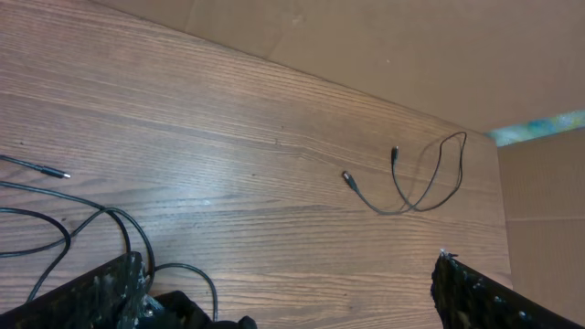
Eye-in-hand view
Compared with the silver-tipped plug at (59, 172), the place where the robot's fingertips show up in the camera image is lower.
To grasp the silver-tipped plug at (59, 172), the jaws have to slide left.
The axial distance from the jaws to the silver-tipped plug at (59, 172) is 26 cm.
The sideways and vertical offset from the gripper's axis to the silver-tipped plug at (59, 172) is 30 cm left and 10 cm down.
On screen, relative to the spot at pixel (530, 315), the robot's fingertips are higher.
